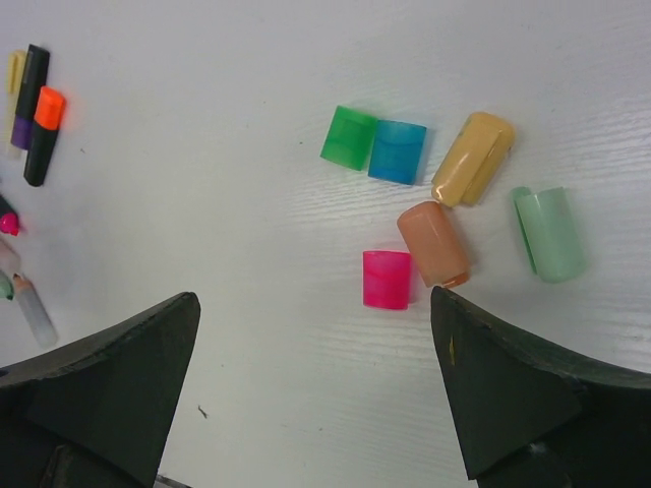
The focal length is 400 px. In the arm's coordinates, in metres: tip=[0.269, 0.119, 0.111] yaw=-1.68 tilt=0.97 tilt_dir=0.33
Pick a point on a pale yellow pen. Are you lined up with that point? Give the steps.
Pale yellow pen: at (16, 58)
Going straight down, the gripper lands at: (394, 278)
Gap right in the image: about -0.397 m
Gap up in the image: about 0.204 m
Image right, in the arm's axes = (cos(yaw), sin(yaw)) = (cos(-1.68), sin(-1.68)) = (-0.109, -0.994)
Image up, in the arm's axes = (-sin(yaw), cos(yaw)) = (0.994, -0.109)
Move = gap right * image right + gap up * image up = -0.397 * (-0.109, -0.994) + 0.204 * (0.994, -0.109) = (0.246, 0.372) m
Target = tip + move = (0.269, 0.119) + (0.246, 0.372) = (0.515, 0.491) m
Distance to move = sqrt(0.246^2 + 0.372^2) = 0.446 m
Lined up (within 0.02 m)? 0.446 >= 0.02, so no
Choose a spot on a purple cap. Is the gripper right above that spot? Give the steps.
Purple cap: at (21, 136)
Going straight down, the gripper lands at: (394, 278)
Gap right in the image: about -0.399 m
Gap up in the image: about 0.127 m
Image right, in the arm's axes = (cos(yaw), sin(yaw)) = (cos(-1.68), sin(-1.68)) = (-0.109, -0.994)
Image up, in the arm's axes = (-sin(yaw), cos(yaw)) = (0.994, -0.109)
Move = gap right * image right + gap up * image up = -0.399 * (-0.109, -0.994) + 0.127 * (0.994, -0.109) = (0.170, 0.383) m
Target = tip + move = (0.269, 0.119) + (0.170, 0.383) = (0.439, 0.502) m
Distance to move = sqrt(0.170^2 + 0.383^2) = 0.419 m
Lined up (within 0.02 m)? 0.419 >= 0.02, so no
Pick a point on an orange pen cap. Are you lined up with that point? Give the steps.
Orange pen cap: at (51, 106)
Going straight down, the gripper lands at: (394, 278)
Gap right in the image: about -0.344 m
Gap up in the image: about 0.149 m
Image right, in the arm's axes = (cos(yaw), sin(yaw)) = (cos(-1.68), sin(-1.68)) = (-0.109, -0.994)
Image up, in the arm's axes = (-sin(yaw), cos(yaw)) = (0.994, -0.109)
Move = gap right * image right + gap up * image up = -0.344 * (-0.109, -0.994) + 0.149 * (0.994, -0.109) = (0.186, 0.326) m
Target = tip + move = (0.269, 0.119) + (0.186, 0.326) = (0.455, 0.445) m
Distance to move = sqrt(0.186^2 + 0.326^2) = 0.375 m
Lined up (within 0.02 m)? 0.375 >= 0.02, so no
